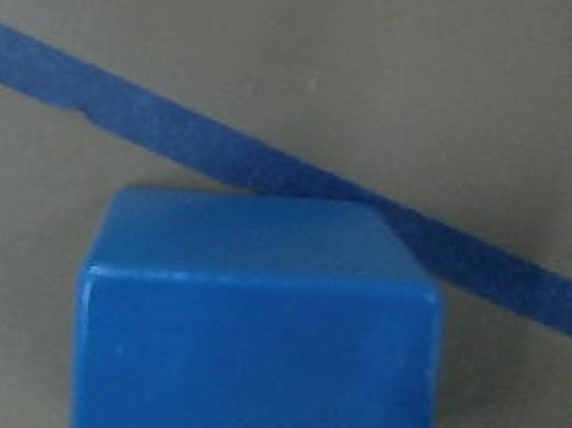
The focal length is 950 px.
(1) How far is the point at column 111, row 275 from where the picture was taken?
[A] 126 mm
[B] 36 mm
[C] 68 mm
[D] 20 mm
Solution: A
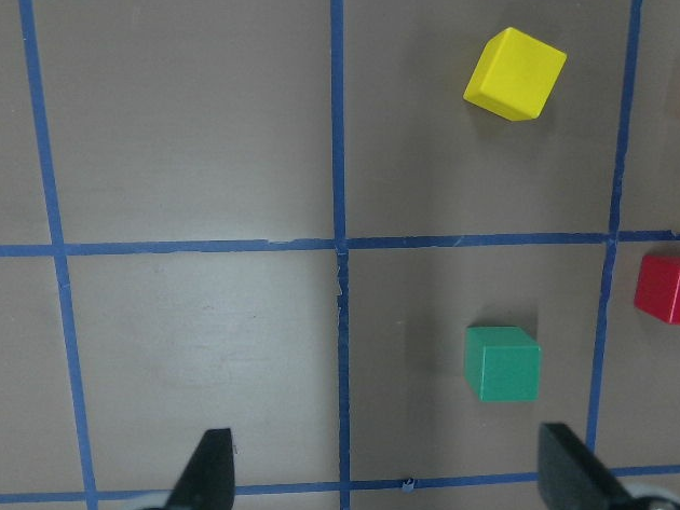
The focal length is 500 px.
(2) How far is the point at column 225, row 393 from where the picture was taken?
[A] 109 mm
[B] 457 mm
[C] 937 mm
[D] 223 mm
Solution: B
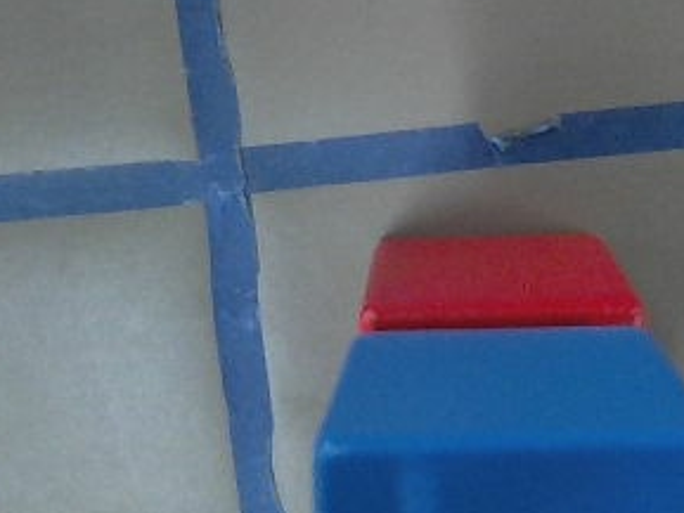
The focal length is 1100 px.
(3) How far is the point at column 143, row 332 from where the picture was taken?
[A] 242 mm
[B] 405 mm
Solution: A
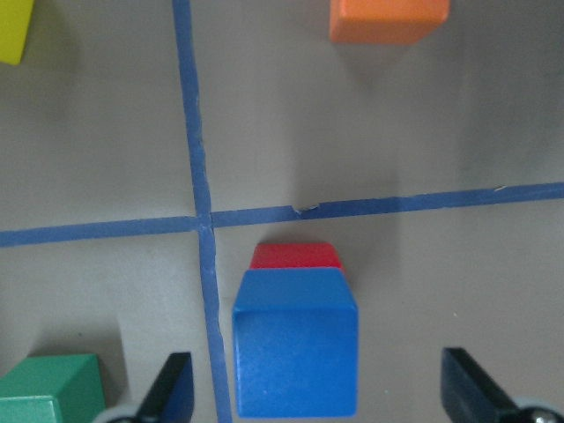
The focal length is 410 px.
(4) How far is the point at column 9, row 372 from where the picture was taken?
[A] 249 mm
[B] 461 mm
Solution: A
